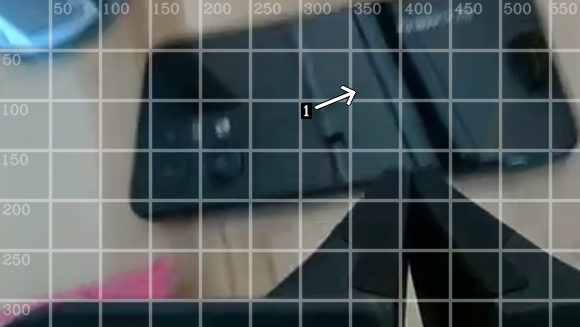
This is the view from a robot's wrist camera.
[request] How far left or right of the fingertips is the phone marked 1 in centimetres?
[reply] 1.4 cm left
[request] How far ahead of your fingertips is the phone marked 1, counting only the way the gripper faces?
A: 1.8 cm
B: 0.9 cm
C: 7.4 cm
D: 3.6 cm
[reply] C
